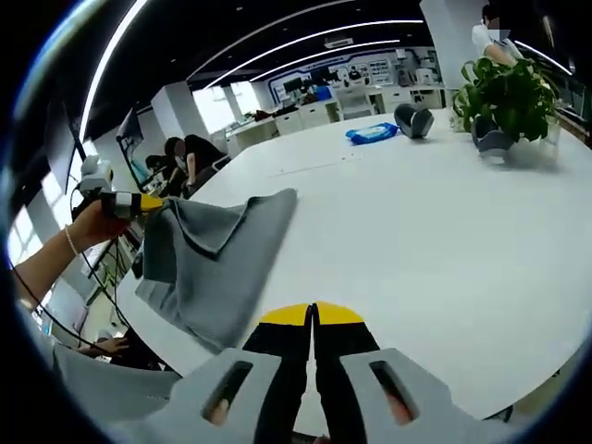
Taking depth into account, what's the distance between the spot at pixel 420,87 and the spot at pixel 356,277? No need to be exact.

316 cm.

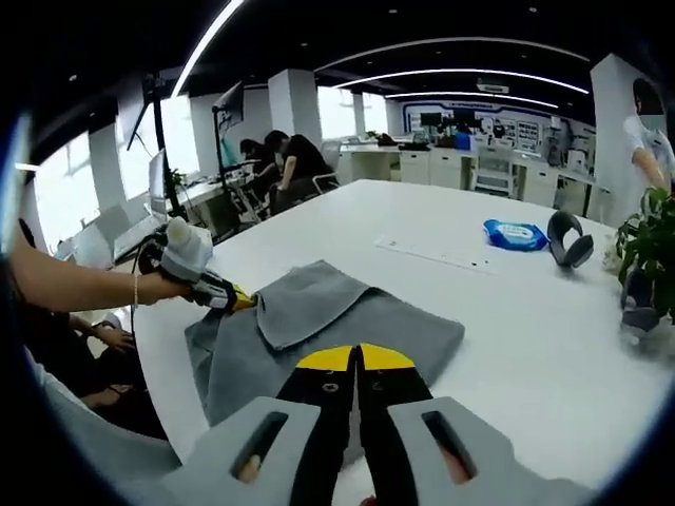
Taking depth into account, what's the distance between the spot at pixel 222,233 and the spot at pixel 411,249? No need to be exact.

259 cm.

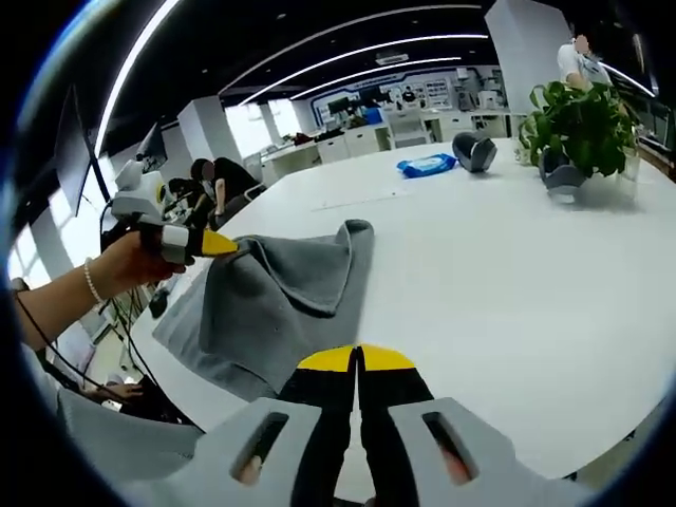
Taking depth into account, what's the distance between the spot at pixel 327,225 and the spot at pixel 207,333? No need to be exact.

35 cm.

